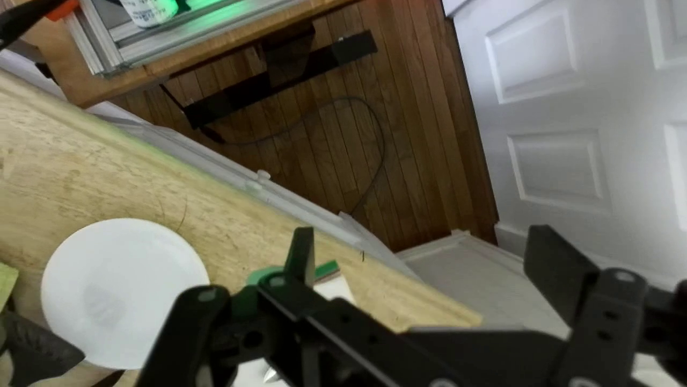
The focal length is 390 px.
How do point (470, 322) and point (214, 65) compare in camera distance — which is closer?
point (470, 322)

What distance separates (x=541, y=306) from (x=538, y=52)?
2.058 ft

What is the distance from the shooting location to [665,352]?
0.114 metres

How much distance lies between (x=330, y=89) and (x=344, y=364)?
1.304 metres

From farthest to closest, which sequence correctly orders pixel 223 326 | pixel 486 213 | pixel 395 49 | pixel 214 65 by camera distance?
pixel 486 213
pixel 395 49
pixel 214 65
pixel 223 326

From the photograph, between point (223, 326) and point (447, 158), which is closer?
point (223, 326)

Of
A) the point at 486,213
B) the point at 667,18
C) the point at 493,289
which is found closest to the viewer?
the point at 667,18

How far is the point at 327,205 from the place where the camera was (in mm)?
1375

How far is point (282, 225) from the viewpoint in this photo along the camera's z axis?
0.460 metres

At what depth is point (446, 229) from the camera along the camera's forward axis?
4.769 ft

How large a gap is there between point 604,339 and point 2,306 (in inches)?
20.68

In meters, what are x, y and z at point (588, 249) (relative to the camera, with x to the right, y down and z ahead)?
(0.647, 0.144, 1.057)

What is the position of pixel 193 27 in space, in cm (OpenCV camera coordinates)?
(-18.0, -19.8, 46.4)

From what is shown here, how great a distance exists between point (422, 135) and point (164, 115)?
33.52 inches

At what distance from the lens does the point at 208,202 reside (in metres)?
0.443

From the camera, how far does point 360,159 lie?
1.374 meters

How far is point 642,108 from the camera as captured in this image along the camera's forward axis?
0.771 meters

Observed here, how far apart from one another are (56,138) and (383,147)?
3.492ft

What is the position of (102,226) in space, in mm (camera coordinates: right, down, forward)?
(-259, 32, 418)

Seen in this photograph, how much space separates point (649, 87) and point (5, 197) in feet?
3.300

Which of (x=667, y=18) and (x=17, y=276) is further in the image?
(x=667, y=18)

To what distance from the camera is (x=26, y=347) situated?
0.416m

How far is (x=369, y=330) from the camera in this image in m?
0.088
